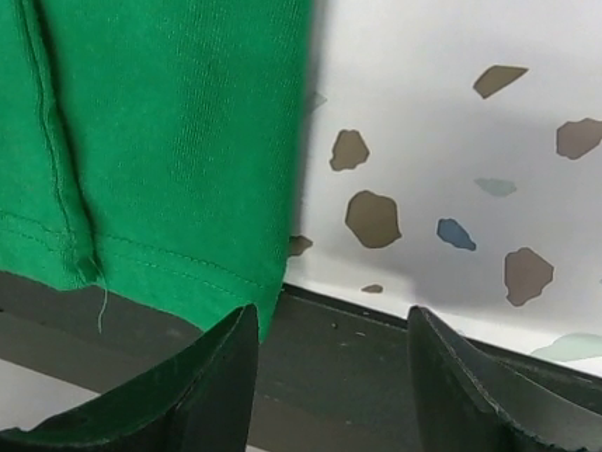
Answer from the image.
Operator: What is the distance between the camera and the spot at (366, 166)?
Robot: 5.1 inches
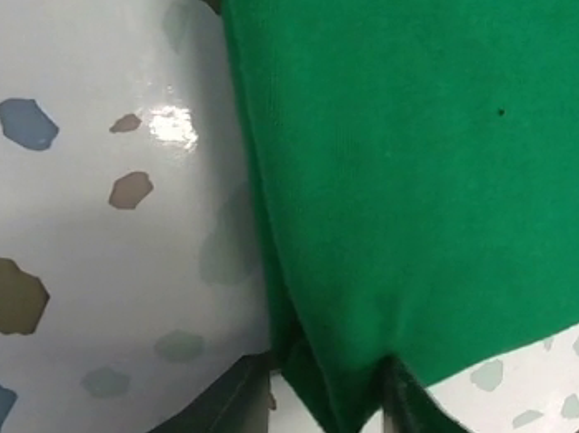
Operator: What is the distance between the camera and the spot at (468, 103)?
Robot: 5.4 inches
